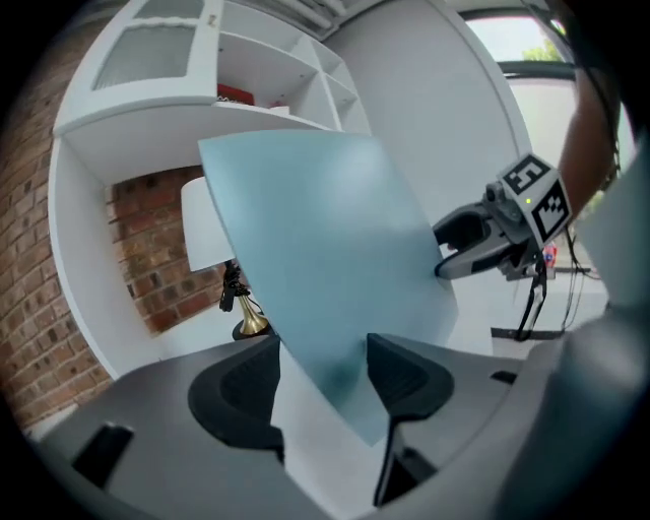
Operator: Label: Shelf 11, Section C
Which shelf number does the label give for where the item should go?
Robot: Shelf 11
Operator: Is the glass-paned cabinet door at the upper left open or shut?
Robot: The glass-paned door appears to be swung open, leaving the shelves beside it exposed.
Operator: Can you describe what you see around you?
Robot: I see a thin, light blue sheet-like object held up in front of me, with my dark-tipped gripper jaws at the bottom and another gripper bearing black-and-white markers at the right. Behind it is a white shelving unit against a brick wall, with a lamp that has a white shade and a brass-coloured base. A person's arm and a window are visible at the upper right.
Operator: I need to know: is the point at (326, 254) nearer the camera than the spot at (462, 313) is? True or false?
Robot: true
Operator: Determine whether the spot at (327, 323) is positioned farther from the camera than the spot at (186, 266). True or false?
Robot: false
